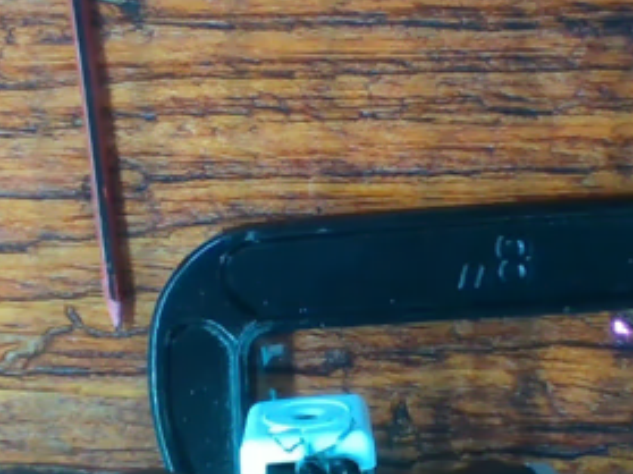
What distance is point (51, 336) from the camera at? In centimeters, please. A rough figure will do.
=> ~43 cm.
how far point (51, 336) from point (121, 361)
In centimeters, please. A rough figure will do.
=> ~3 cm.
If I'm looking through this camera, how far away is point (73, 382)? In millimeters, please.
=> ~426 mm.
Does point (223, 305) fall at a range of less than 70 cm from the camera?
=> Yep.
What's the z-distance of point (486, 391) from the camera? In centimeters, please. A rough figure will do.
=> ~43 cm.
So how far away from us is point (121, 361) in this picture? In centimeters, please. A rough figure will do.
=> ~43 cm.
